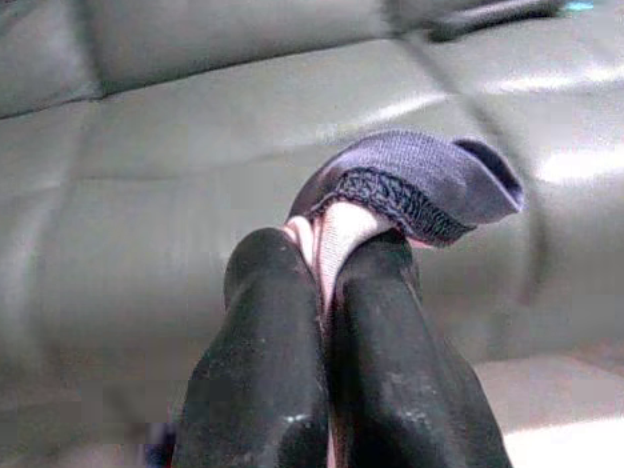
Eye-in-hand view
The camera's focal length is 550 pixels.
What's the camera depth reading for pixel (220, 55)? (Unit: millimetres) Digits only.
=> 876
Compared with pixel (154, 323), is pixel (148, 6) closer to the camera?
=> No.
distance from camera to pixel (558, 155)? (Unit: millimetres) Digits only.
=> 592
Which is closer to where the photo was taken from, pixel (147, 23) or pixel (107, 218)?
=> pixel (107, 218)
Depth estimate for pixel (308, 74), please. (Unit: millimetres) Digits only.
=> 820
